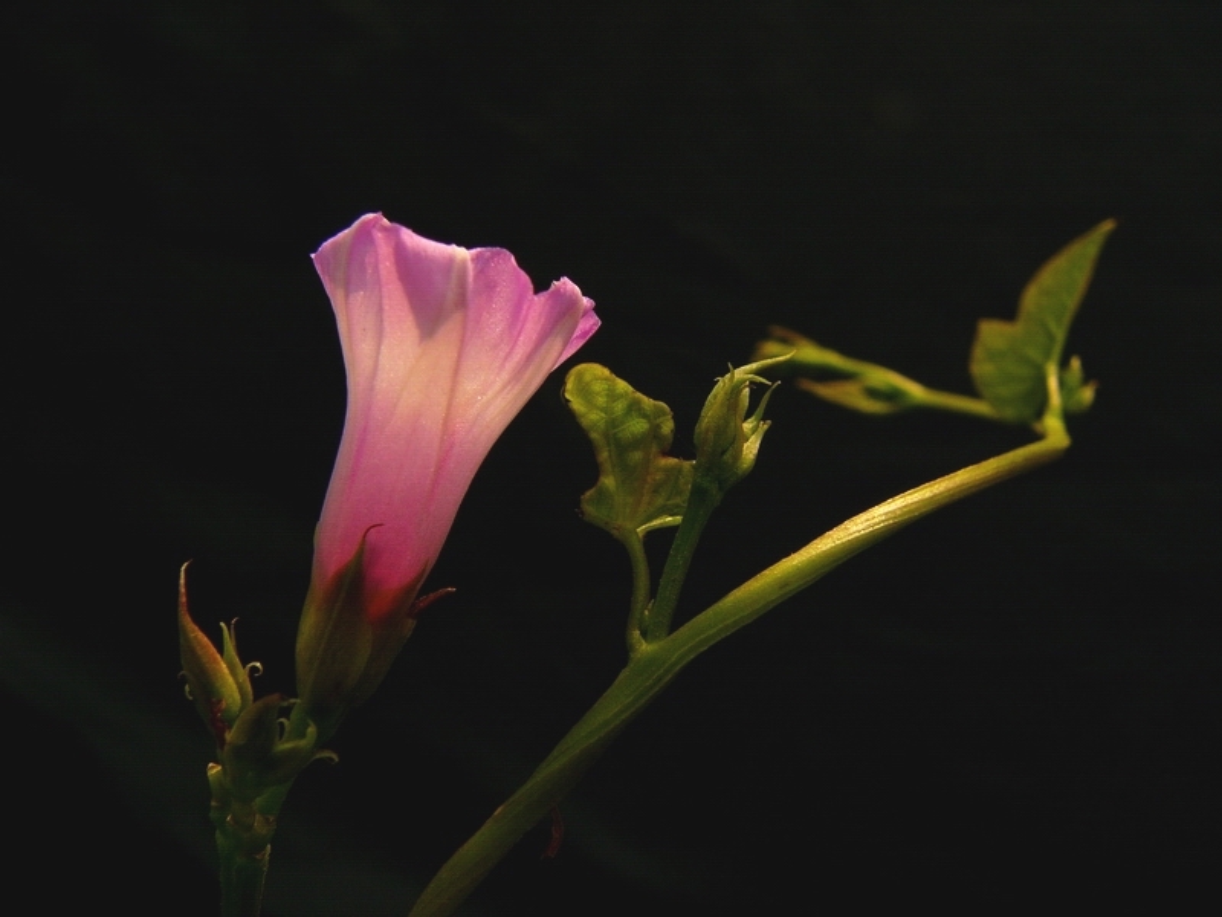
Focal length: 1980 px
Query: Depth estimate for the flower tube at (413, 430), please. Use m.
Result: 0.078
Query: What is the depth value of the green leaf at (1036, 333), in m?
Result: 0.096
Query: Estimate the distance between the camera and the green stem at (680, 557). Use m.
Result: 0.080
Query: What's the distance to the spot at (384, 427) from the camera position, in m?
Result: 0.078
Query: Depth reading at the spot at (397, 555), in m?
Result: 0.078
